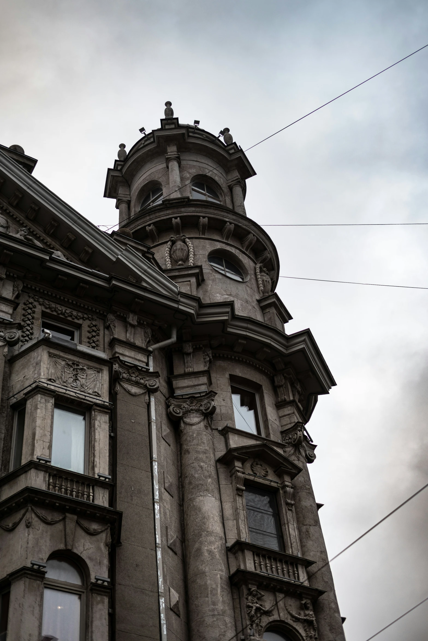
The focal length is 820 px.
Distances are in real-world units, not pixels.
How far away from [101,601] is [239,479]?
23.2 feet

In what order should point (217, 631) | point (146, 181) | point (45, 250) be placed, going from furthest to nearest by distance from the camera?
point (146, 181)
point (45, 250)
point (217, 631)

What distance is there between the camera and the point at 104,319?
25234 mm

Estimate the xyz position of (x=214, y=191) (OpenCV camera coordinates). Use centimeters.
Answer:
(3, -592, 3741)

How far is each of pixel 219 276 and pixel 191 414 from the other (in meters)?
7.53

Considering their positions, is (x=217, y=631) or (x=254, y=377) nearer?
(x=217, y=631)

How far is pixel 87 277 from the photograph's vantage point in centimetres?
2480

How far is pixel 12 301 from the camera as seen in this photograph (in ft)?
75.6

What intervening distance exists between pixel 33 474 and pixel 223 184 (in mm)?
21750

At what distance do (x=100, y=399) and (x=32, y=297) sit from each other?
14.1ft

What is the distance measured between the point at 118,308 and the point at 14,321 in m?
3.81

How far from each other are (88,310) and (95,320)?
38 cm

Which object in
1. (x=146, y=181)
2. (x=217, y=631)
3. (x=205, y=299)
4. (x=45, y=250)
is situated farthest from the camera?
(x=146, y=181)

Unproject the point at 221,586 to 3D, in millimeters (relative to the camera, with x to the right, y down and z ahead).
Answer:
(198, 6990, 21484)

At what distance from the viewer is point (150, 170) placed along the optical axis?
3766 centimetres

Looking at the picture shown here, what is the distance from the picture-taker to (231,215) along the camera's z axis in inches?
1312

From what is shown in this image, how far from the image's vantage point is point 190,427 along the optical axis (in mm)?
24891

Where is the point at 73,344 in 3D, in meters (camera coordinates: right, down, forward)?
(-3.91, 0.67, 22.64)

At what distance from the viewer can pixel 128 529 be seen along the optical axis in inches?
799

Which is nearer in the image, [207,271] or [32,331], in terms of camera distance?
[32,331]

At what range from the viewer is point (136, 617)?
18.7 metres

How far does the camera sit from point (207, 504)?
23062mm

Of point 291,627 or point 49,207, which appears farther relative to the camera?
point 49,207
